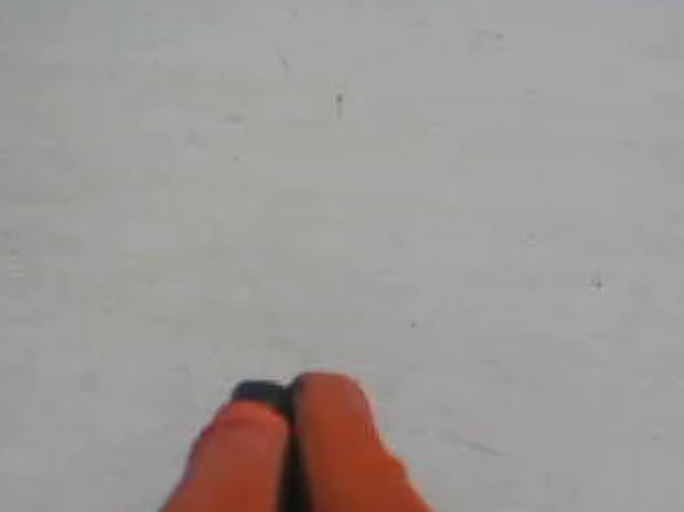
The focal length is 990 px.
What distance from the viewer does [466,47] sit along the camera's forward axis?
1.884 ft

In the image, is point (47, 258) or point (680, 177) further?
point (680, 177)

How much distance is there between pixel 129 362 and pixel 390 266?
11.5 cm

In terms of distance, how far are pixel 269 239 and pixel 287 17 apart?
0.754ft

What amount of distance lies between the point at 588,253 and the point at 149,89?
0.25 meters

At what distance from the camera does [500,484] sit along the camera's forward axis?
12.86 inches

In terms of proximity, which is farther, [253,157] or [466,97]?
[466,97]

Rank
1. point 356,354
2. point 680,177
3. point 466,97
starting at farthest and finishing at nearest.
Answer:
point 466,97
point 680,177
point 356,354

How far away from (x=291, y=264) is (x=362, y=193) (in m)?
0.06

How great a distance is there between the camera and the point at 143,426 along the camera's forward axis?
343mm

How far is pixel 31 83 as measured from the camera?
1.762ft

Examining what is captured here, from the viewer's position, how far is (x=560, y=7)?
2.036 feet

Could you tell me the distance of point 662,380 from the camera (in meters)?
0.36

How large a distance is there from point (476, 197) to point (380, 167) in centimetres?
4.9

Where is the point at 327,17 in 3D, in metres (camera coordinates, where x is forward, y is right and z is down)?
(0.607, -0.009, -0.149)

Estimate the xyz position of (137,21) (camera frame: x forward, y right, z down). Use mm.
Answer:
(604, -127, -146)

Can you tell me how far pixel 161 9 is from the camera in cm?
61.8

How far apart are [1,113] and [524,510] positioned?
34.1cm

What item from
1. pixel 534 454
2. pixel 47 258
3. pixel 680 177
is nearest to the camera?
pixel 534 454

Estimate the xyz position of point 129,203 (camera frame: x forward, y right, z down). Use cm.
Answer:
(44.7, -9.7, -2.4)

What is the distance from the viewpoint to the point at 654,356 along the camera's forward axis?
14.70 inches

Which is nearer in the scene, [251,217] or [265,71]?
[251,217]

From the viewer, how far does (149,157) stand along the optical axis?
1.571ft
